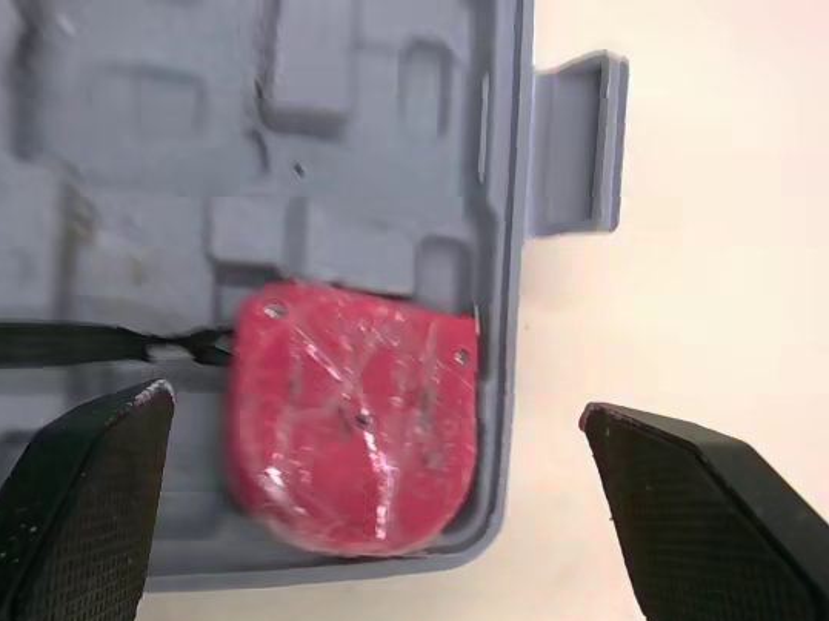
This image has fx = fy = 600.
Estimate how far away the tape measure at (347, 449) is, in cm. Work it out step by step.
Real size ~ 5.7 cm
Endpoints: (335, 554), (367, 293)
Size in the image = sqrt((367 - 335)**2 + (554 - 293)**2) = 263 px
Distance = focal length * real size / size in the image = 600 * 5.7 / 263 = 13.0 cm
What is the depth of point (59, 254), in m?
0.121
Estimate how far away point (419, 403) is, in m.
0.138
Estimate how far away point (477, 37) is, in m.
0.148
